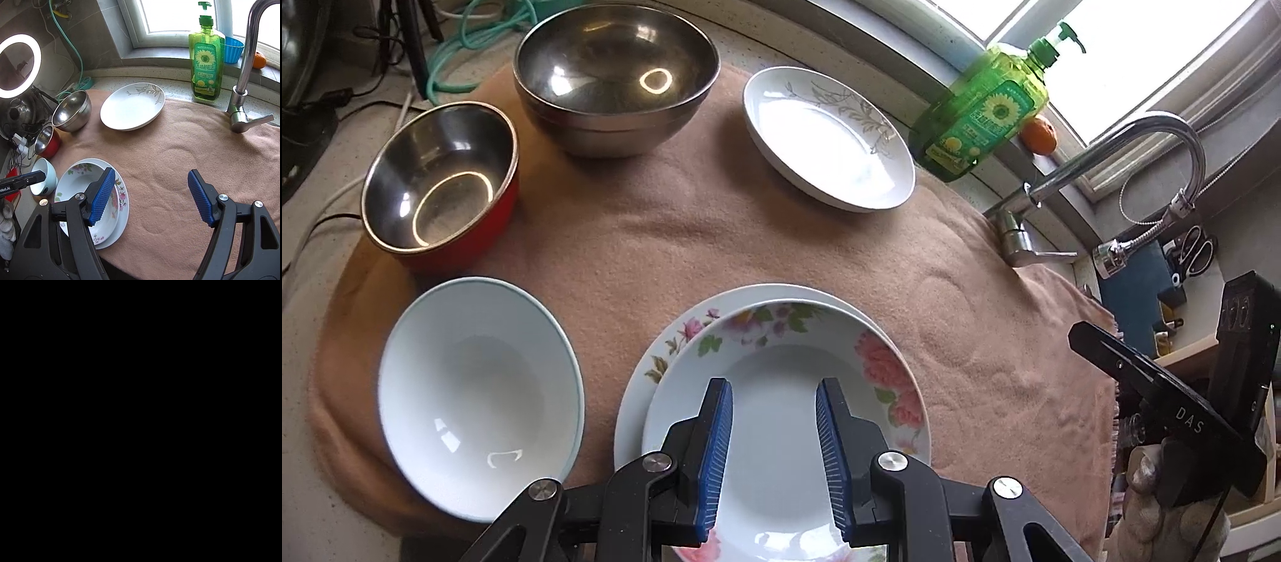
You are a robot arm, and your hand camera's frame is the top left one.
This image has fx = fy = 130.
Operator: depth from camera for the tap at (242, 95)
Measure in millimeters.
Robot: 205 mm
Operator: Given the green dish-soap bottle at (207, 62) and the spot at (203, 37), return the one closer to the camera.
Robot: the spot at (203, 37)
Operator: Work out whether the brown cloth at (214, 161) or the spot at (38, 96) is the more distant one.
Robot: the spot at (38, 96)
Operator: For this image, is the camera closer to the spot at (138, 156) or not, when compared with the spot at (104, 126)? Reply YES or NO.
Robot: YES
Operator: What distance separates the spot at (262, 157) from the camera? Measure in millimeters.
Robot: 186 mm
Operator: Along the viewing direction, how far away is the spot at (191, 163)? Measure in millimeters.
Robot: 241 mm
